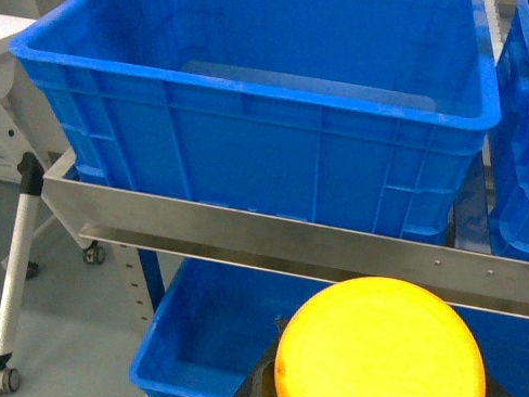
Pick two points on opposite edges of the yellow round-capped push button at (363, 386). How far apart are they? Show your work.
Physical size ≈ 3.5 cm
Edge pixels: (276, 386), (485, 386)
Apparent size = 485 - 276 = 209 px
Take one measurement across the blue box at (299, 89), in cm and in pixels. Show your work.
Physical size ≈ 41.1 cm
Edge pixels: (11, 44), (497, 121)
Apparent size = sqrt((497 - 11)^2 + (121 - 44)^2) = 492 px
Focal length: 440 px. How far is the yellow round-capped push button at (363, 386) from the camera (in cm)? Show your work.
Depth = focal length * physical size / apparent size = 440 * 3.5 / 209 = 7.4 cm
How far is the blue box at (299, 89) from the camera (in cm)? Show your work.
Depth = focal length * physical size / apparent size = 440 * 41.1 / 492 = 36.8 cm
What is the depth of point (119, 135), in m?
0.414
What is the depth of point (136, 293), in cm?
79.8
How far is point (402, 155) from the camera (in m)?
0.375
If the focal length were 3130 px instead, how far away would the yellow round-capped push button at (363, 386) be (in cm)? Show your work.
Depth = focal length * physical size / apparent size = 3130 * 3.5 / 209 = 52.4 cm
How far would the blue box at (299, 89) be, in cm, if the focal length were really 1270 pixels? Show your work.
Depth = focal length * physical size / apparent size = 1270 * 41.1 / 492 = 106.1 cm
